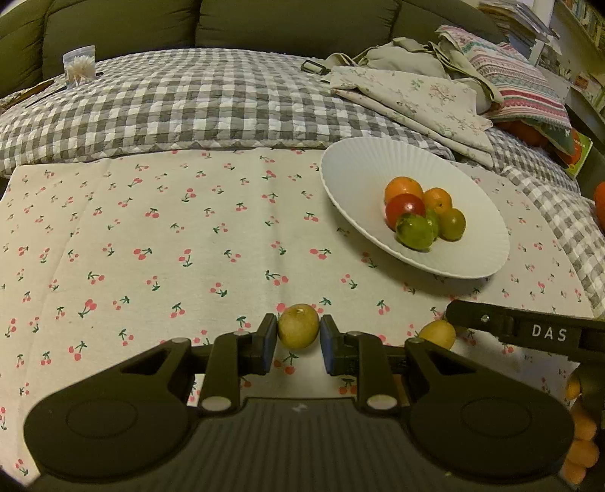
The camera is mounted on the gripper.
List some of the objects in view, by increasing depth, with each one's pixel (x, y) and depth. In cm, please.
- floral cloth: [104, 262], 20.0 cm
- green cherry tomato: [414, 231], 21.5 cm
- red cherry tomato: [401, 204], 23.9 cm
- green cherry tomato: [431, 216], 25.0 cm
- white plate: [355, 172], 29.0 cm
- gray checkered quilt: [165, 100], 30.0 cm
- floral cloth: [443, 111], 44.4 cm
- beige bag: [403, 54], 54.2 cm

